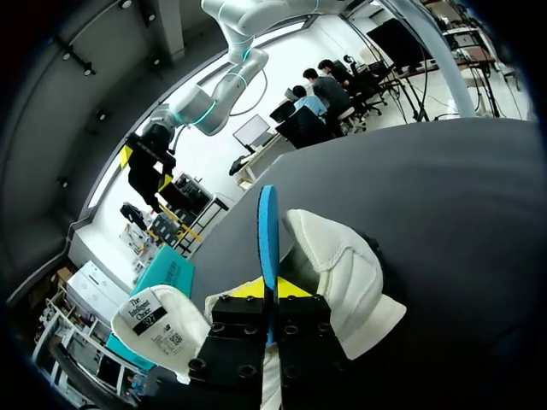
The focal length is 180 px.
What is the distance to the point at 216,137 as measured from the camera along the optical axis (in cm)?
291.2

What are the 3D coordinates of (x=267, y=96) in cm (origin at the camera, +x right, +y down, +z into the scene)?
(-9.7, -221.2, 303.1)

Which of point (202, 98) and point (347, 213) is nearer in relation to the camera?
point (347, 213)

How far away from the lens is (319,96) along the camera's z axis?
7.565 ft

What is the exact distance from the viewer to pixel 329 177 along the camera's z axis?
0.381 metres

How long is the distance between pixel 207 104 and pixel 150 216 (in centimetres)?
308.5

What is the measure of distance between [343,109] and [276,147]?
4.543 feet

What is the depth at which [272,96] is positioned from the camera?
3060 mm

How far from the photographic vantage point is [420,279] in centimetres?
11.2

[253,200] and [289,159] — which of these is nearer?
[253,200]

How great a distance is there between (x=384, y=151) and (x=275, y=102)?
11.307ft

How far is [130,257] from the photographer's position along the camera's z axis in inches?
106.86

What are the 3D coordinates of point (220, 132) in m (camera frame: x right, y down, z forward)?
(-0.906, -1.358, 2.915)

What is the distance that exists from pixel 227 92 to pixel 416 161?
56.7 centimetres

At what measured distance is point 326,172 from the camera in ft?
1.352

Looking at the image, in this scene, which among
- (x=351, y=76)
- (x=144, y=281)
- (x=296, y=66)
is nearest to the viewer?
(x=144, y=281)

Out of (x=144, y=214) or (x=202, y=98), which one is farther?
(x=144, y=214)

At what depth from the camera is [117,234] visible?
101.75 inches

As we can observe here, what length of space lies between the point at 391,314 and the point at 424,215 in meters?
0.117

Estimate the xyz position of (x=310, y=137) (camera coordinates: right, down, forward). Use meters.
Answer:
(0.462, -0.865, 2.007)

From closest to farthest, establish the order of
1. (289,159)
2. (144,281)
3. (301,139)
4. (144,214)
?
(144,281), (289,159), (301,139), (144,214)

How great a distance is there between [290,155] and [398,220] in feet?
2.345

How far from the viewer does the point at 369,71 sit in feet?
8.599
